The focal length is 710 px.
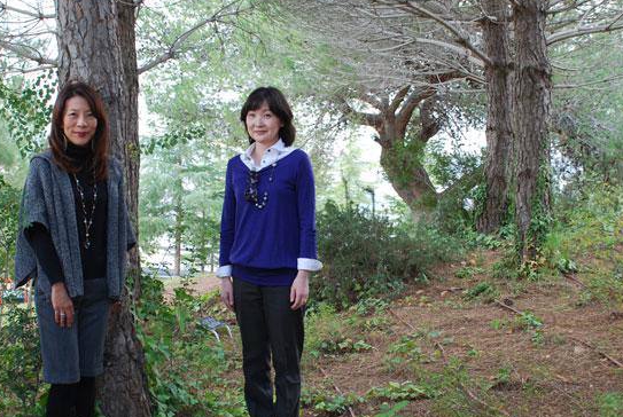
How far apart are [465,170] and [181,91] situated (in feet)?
21.3

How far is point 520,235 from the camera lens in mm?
7267

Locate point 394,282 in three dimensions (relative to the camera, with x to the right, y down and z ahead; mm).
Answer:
(856, 772, 7425)

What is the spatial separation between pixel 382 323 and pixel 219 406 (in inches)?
108

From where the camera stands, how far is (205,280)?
1257 cm

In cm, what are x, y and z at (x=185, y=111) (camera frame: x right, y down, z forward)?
(-280, -214, 1574)

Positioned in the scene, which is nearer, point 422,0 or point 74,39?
point 74,39

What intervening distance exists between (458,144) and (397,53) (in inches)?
130

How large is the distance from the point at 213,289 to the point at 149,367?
21.7ft

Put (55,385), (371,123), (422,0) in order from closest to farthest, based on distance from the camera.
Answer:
1. (55,385)
2. (422,0)
3. (371,123)

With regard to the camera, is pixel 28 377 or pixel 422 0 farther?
pixel 422 0

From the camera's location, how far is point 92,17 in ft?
10.2

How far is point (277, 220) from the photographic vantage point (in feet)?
10.3

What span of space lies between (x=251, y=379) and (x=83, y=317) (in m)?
0.90

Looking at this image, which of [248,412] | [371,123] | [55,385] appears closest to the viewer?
[55,385]

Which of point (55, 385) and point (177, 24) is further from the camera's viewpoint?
point (177, 24)

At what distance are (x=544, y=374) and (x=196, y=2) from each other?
508 cm

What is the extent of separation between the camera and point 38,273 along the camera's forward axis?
2.65 m

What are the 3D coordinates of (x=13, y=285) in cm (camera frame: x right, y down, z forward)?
(-126, 33, 295)

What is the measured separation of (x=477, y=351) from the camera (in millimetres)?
5000

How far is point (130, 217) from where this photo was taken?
3.41 meters

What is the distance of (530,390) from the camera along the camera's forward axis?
13.2 ft

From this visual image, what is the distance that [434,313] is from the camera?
6416 mm
